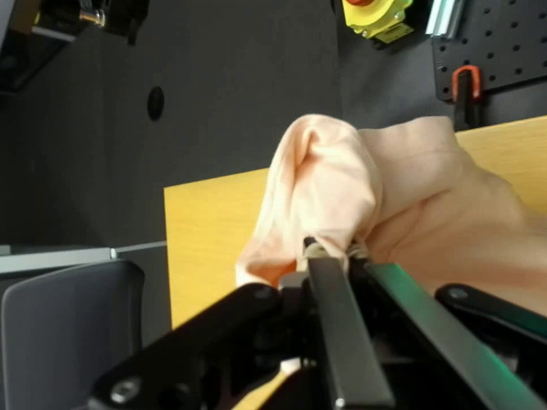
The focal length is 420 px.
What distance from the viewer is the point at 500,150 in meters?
0.351

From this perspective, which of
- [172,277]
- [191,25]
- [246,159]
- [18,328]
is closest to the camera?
[172,277]

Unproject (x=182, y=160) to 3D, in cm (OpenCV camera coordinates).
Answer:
(-52.9, -25.8, 239.3)

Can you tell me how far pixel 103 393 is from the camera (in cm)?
7.8

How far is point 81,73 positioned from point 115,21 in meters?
3.370

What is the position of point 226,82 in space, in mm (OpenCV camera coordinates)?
(-238, -618, 2097)

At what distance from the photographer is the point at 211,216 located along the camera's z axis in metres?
0.627

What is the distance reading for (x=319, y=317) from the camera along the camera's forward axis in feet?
0.331

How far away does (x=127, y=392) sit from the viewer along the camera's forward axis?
0.079m

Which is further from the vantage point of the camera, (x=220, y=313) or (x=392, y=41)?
(x=392, y=41)

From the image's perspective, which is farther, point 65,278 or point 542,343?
point 65,278

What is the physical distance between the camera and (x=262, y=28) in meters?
1.909

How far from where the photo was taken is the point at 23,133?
14.716 feet

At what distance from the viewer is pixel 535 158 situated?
1.097 feet

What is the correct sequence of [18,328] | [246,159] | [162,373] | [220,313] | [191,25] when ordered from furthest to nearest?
[191,25] → [246,159] → [18,328] → [220,313] → [162,373]

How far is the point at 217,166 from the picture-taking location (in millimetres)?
2153

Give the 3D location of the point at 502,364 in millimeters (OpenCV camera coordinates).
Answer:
(46, 32, 87)

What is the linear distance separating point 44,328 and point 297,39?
144.7cm

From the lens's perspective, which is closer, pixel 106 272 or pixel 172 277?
pixel 172 277

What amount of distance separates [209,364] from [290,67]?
1815mm

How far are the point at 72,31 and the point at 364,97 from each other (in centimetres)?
364.1

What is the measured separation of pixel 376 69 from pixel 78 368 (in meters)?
0.819

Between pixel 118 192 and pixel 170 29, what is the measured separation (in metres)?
1.192
